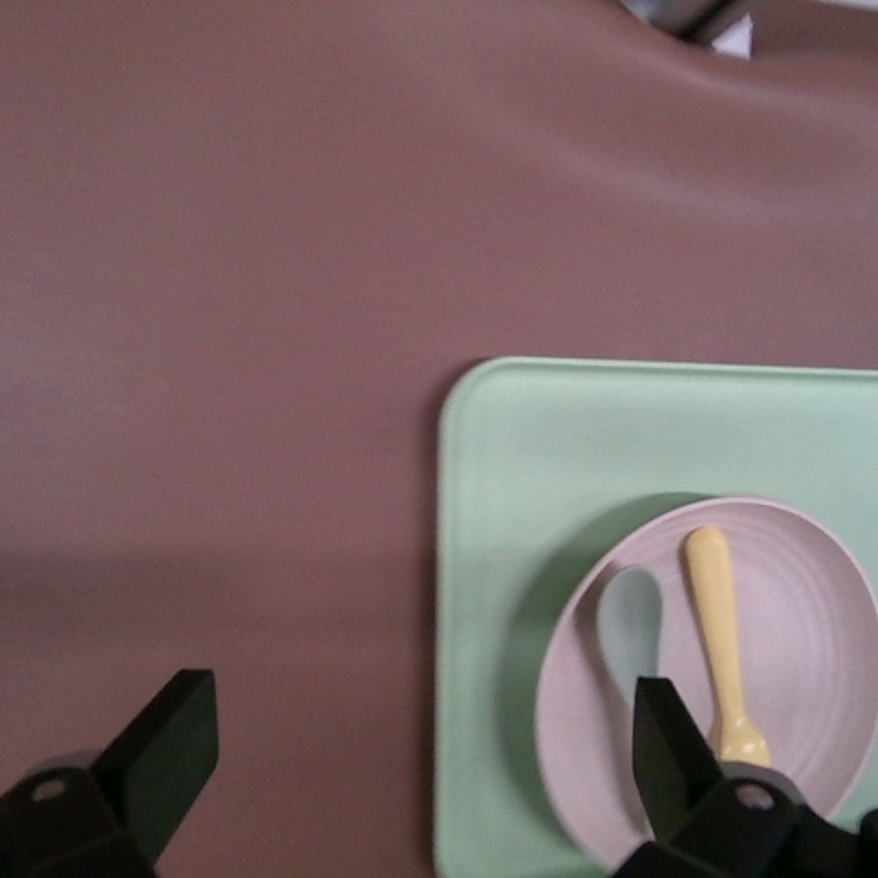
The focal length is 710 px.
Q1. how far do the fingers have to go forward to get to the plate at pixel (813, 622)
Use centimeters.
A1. Roughly 20.6cm.

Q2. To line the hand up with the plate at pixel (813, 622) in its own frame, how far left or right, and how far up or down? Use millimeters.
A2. Move the gripper 192mm to the right and 49mm down.

